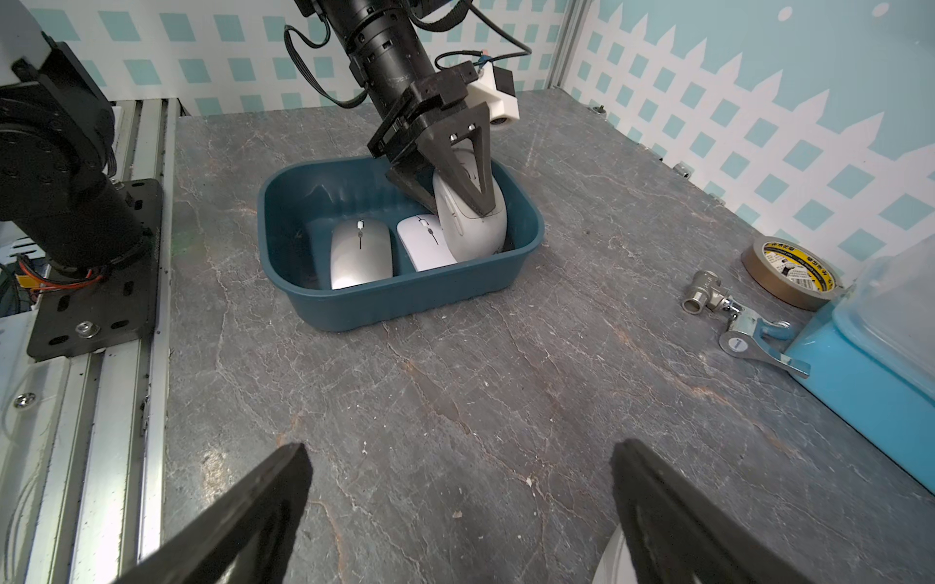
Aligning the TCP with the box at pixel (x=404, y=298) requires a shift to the left.
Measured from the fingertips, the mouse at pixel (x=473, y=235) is 229 mm away.
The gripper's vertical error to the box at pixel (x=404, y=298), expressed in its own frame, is 46 mm down.
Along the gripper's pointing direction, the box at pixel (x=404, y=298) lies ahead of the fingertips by 178 mm.
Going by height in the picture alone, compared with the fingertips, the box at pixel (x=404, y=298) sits higher.
